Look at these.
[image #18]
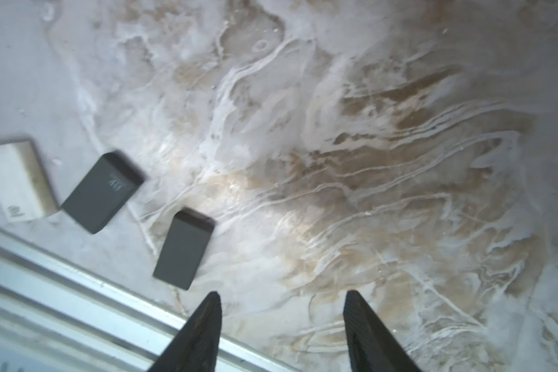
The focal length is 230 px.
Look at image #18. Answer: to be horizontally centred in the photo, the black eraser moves right.
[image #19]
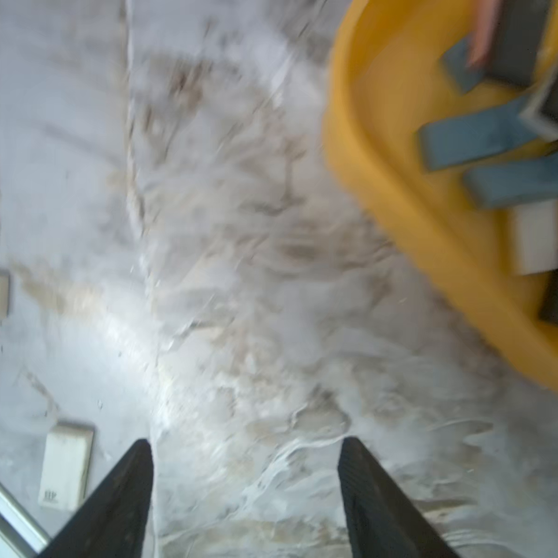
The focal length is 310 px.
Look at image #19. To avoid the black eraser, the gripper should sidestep left.
